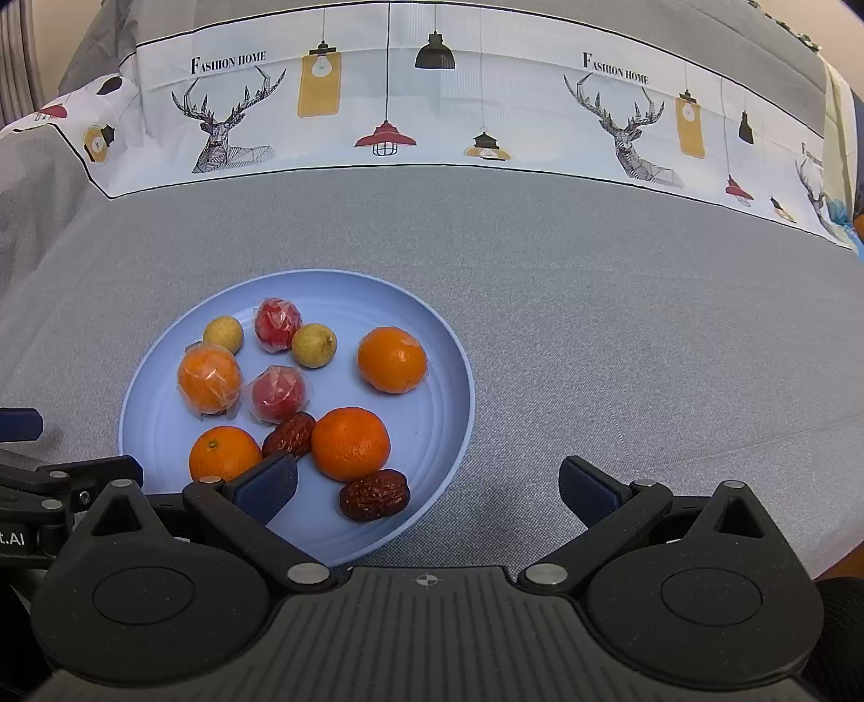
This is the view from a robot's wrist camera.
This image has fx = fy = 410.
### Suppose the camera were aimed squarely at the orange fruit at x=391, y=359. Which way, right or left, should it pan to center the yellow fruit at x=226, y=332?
left

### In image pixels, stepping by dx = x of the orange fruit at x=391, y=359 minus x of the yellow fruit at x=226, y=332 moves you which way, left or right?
right

